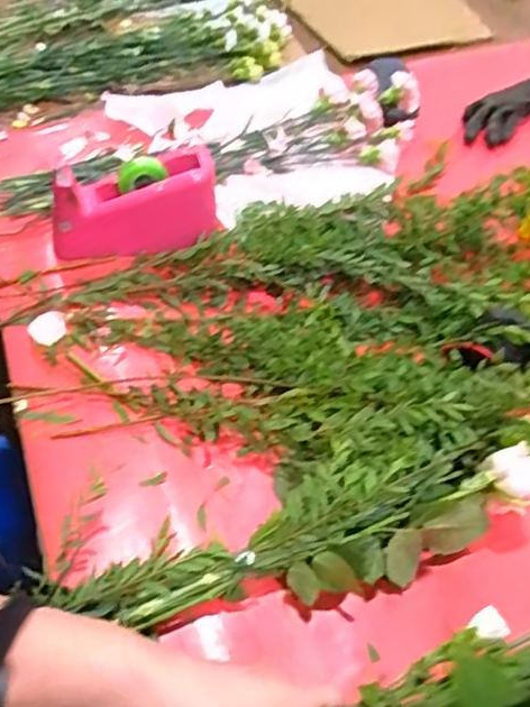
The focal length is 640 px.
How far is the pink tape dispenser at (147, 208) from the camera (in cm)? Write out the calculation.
Endpoints: (51, 219), (215, 193)
Actual size ≈ 19.9 cm
Apparent size = √((215 - 51)² + (219 - 193)²) = 166 px
Depth = focal length · actual size / apparent size = 640 · 19.9 / 166 = 76.7 cm
